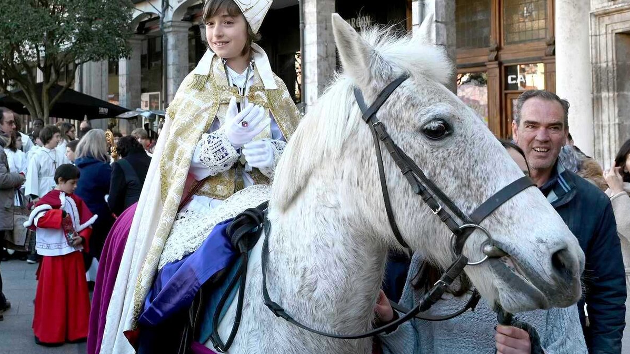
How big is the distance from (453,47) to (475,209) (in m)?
11.6

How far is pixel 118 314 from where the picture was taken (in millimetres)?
2941

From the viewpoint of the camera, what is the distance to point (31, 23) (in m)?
20.3

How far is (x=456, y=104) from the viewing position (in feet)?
6.92

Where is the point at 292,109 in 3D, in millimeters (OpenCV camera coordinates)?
(-108, -329, 3364)

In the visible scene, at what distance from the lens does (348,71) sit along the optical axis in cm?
222

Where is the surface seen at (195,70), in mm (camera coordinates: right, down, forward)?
(-552, -492, 3170)

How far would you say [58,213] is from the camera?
22.2 ft

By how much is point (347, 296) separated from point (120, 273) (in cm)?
124

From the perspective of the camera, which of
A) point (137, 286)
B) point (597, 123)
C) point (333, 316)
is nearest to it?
point (333, 316)

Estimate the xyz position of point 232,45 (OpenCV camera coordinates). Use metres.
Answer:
(-0.38, -0.61, 3.18)

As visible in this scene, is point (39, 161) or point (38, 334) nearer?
point (38, 334)

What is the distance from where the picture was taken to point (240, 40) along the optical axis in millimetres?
3213

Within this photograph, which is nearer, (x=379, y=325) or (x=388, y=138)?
(x=388, y=138)

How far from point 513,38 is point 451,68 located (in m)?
13.0

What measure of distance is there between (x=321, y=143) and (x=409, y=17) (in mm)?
15487

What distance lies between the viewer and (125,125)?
29004 mm

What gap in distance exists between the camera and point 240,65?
3300mm

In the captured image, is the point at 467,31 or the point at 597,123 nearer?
the point at 597,123

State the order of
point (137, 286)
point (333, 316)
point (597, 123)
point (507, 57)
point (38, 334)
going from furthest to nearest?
point (507, 57)
point (597, 123)
point (38, 334)
point (137, 286)
point (333, 316)

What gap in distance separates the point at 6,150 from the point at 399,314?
30.7 ft

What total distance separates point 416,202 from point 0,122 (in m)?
6.86

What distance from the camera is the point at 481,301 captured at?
258 centimetres
